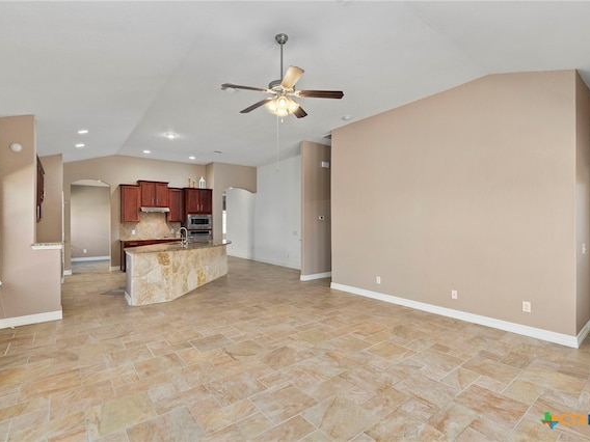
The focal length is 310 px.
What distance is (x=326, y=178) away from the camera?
7.33m

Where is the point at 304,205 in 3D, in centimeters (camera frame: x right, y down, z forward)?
(22, -33, 693)

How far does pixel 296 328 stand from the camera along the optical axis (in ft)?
13.1

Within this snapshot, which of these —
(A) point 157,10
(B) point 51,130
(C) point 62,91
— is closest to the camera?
(A) point 157,10

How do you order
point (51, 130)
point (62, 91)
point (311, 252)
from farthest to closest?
point (311, 252) > point (51, 130) > point (62, 91)

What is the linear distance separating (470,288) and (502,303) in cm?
40

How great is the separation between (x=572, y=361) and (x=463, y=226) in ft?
5.96

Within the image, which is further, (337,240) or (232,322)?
(337,240)

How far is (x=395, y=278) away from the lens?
5.10 metres

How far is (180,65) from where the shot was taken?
3.65m

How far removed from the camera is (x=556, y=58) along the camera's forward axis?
126 inches

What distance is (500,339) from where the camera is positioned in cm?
358

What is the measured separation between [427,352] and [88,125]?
582 cm

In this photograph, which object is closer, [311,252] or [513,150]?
[513,150]

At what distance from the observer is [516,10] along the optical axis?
2.56 m

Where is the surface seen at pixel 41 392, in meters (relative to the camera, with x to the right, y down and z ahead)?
(-2.03, 1.37, 2.53)

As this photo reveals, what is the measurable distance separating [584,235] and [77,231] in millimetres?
12738

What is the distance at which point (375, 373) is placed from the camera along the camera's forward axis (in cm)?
283

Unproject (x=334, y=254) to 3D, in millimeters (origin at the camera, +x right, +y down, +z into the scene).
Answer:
(789, 666, 6194)

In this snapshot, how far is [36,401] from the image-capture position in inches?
94.9

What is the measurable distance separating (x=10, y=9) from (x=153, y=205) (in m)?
6.80

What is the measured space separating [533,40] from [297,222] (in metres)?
6.26

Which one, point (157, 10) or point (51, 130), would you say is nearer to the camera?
point (157, 10)
